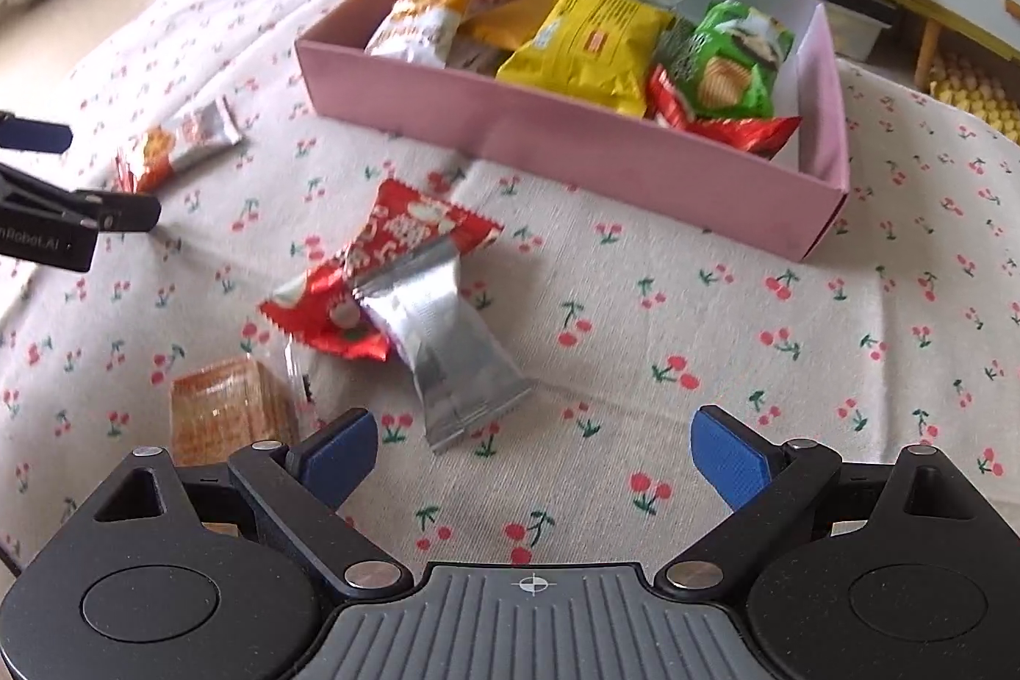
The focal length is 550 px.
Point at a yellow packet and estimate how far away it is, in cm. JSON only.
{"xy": [592, 48], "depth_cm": 21.3}
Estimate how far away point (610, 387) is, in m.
0.18
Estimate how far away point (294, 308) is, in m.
0.17
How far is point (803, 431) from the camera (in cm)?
17.4
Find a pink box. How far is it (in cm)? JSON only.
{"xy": [707, 184], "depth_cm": 20.7}
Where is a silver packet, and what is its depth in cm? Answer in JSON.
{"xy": [466, 380], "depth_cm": 17.0}
